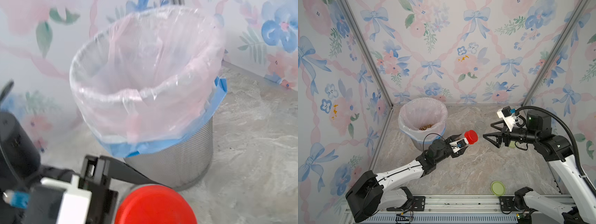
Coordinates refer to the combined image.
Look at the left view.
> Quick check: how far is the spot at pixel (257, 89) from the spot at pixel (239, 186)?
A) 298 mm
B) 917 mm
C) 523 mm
A)
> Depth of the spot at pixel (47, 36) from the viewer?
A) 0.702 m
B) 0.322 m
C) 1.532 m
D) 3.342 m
A)
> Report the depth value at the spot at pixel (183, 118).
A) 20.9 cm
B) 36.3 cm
B)
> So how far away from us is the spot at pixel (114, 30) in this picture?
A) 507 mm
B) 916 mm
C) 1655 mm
A)
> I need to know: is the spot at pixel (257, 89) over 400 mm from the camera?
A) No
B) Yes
B)
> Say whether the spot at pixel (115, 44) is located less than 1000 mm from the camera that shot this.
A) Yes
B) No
A)
